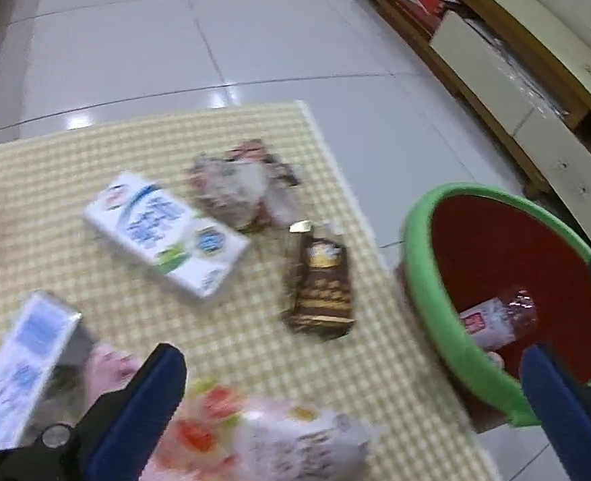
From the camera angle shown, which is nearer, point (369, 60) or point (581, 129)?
point (581, 129)

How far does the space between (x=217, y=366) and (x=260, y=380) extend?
30 mm

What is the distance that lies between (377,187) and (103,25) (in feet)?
3.417

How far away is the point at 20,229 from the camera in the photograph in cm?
27.7

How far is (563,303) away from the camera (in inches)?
15.52

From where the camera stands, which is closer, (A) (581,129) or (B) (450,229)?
(B) (450,229)

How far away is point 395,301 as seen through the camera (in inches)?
12.61

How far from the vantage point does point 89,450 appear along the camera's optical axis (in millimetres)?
71

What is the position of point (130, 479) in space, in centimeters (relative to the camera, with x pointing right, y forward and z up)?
(-4.0, 7.9, -5.5)

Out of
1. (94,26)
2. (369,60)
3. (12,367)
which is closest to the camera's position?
(12,367)

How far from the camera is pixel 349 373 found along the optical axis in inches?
11.11

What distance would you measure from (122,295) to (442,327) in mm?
226

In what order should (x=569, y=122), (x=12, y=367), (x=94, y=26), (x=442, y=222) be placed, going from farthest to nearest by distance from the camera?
1. (x=94, y=26)
2. (x=569, y=122)
3. (x=442, y=222)
4. (x=12, y=367)

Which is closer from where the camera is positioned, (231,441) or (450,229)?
(231,441)

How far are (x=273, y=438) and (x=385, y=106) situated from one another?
1.174 meters

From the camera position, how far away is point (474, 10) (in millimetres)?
1133

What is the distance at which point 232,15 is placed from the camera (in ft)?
4.275

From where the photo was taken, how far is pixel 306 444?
0.614 feet

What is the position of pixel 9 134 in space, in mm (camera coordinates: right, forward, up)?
(-736, 841, 254)

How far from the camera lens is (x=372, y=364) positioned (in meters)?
0.289

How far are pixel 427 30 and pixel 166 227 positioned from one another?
148.2cm

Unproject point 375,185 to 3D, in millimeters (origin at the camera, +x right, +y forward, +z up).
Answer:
(196, 1010, 136)

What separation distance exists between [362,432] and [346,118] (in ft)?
3.407
